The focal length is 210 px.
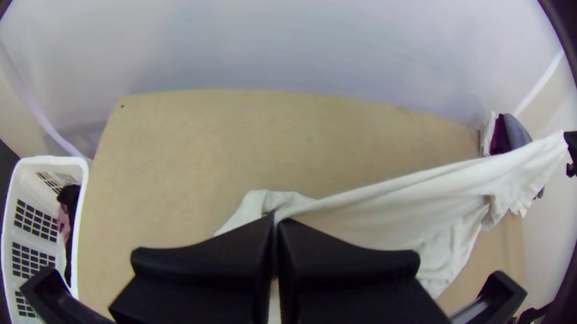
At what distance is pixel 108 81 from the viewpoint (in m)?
0.32

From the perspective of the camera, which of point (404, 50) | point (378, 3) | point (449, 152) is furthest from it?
point (449, 152)

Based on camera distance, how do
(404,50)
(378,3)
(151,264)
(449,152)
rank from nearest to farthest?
(151,264) → (378,3) → (404,50) → (449,152)

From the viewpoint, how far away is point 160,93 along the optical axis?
1.063 ft

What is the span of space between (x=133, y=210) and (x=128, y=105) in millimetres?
205

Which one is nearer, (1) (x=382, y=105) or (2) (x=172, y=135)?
(2) (x=172, y=135)

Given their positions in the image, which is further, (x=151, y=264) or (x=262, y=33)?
(x=262, y=33)

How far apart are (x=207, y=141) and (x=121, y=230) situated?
18.1 centimetres

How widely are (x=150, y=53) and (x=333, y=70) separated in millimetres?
354

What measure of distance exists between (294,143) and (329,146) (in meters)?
0.06

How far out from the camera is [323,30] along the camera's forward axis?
28.9 centimetres

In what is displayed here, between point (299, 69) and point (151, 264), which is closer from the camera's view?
point (151, 264)

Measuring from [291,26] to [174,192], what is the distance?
0.31 meters

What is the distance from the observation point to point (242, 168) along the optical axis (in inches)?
10.93

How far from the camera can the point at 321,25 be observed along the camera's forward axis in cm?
28.0

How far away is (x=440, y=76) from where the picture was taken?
351 mm

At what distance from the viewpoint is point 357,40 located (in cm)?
30.2

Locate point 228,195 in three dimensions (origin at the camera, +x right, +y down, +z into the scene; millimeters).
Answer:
(-58, 38, 259)

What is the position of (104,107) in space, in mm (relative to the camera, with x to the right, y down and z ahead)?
(-425, -147, 377)

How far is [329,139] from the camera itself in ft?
1.03

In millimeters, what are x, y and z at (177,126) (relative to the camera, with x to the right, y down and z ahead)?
(-151, -61, 296)

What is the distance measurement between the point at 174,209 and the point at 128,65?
0.30 m

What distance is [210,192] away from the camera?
0.26m
